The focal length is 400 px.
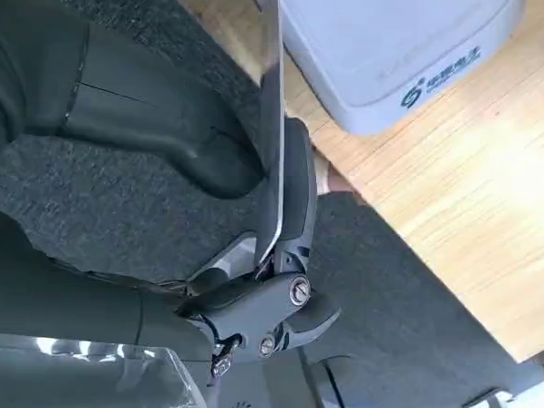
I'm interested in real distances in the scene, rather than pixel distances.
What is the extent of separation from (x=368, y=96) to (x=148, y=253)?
3.736 feet

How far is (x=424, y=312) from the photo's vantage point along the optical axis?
1.883 m

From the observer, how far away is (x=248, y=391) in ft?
3.228

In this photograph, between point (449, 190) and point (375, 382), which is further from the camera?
point (375, 382)

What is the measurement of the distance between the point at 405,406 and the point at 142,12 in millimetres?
2810

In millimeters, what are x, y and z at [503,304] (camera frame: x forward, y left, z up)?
(372, -216, -94)

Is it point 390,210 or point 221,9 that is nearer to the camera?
point 221,9

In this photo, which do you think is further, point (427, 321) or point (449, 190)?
point (427, 321)

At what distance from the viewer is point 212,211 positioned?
1.157m

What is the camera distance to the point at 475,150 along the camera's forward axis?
9.24 inches

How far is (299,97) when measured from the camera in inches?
7.24

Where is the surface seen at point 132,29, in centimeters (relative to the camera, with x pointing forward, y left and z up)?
(79.1, 28.4, 35.5)

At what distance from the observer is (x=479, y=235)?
291 mm

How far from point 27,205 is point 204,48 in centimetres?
60.0

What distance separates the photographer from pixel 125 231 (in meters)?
1.121

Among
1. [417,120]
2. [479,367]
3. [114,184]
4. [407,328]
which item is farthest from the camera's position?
[479,367]

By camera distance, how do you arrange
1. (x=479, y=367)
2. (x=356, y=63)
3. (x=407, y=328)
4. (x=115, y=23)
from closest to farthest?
(x=356, y=63) → (x=115, y=23) → (x=407, y=328) → (x=479, y=367)

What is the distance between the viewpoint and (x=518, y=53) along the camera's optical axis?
0.200 m

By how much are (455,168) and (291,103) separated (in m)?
0.117

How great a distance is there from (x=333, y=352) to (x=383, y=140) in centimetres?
186.9

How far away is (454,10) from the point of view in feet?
0.474

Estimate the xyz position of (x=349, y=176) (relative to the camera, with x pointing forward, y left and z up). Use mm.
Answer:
(222, -43, 15)

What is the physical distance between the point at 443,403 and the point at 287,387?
232.3cm
